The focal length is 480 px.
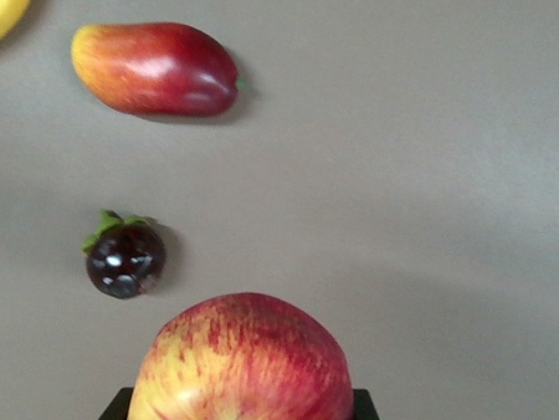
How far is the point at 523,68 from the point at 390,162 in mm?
123

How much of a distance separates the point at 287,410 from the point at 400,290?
0.298 meters

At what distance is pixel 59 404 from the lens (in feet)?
1.386

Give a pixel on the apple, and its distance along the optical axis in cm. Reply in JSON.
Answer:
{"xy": [240, 418], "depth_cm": 12.3}

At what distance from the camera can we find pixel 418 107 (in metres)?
0.385

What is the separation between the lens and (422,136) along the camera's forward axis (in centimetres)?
38.8

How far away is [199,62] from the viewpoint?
1.091ft

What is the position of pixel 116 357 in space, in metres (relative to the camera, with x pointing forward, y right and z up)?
(0.416, -0.145, -0.130)

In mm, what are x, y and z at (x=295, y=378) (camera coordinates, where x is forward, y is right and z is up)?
(127, 4, -45)

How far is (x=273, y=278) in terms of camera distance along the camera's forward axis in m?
0.405

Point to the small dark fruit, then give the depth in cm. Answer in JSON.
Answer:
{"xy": [124, 257], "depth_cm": 35.4}

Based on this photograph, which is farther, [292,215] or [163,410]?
[292,215]

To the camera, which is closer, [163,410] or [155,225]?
[163,410]

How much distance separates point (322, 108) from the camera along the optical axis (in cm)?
38.7

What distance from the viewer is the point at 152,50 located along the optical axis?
32.8cm

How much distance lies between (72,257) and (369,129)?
269 millimetres

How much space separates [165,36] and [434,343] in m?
0.322

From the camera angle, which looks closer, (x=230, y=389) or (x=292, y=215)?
(x=230, y=389)

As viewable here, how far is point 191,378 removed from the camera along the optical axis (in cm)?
12.4
